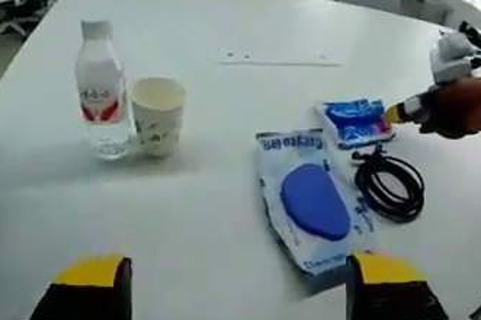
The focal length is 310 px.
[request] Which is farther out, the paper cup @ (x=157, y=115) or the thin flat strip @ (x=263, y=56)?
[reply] thin flat strip
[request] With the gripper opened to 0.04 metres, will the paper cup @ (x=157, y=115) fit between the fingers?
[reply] no
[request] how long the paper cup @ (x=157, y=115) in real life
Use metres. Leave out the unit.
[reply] 0.096
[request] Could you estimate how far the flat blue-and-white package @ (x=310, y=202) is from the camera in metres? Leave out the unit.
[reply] 0.339
